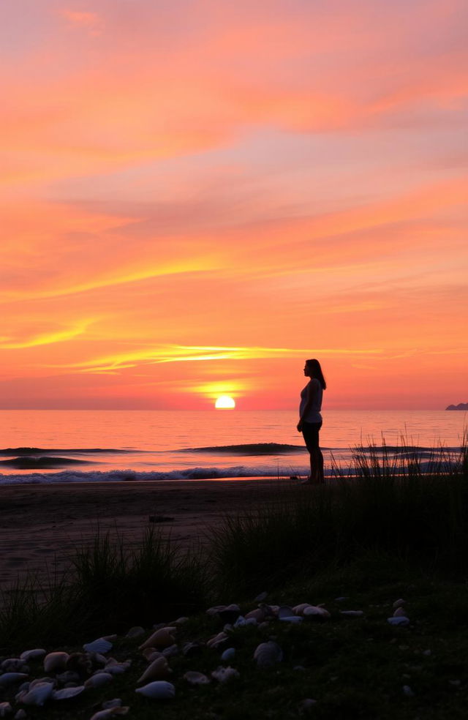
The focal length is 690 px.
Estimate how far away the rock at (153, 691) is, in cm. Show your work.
Endpoints: (135, 690), (175, 690)
Physical size ≈ 17.8 cm
Apparent size = 175 - 135 = 40 px
Depth = focal length * physical size / apparent size = 690 * 17.8 / 40 = 307.1 cm
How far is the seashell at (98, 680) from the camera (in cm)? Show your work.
Endpoints: (85, 686), (111, 673)
Physical size ≈ 13.7 cm
Apparent size = sqrt((111 - 85)^2 + (686 - 673)^2) = 29 px
Depth = focal length * physical size / apparent size = 690 * 13.7 / 29 = 326.0 cm
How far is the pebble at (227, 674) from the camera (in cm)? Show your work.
Endpoints: (212, 679), (235, 668)
Physical size ≈ 11.4 cm
Apparent size = sqrt((235 - 212)^2 + (679 - 668)^2) = 25 px
Depth = focal length * physical size / apparent size = 690 * 11.4 / 25 = 314.6 cm
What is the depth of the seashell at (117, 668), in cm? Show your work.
Endpoints: (104, 668), (130, 667)
Physical size ≈ 13.1 cm
Apparent size = sqrt((130 - 104)^2 + (668 - 667)^2) = 26 px
Depth = focal length * physical size / apparent size = 690 * 13.1 / 26 = 347.7 cm
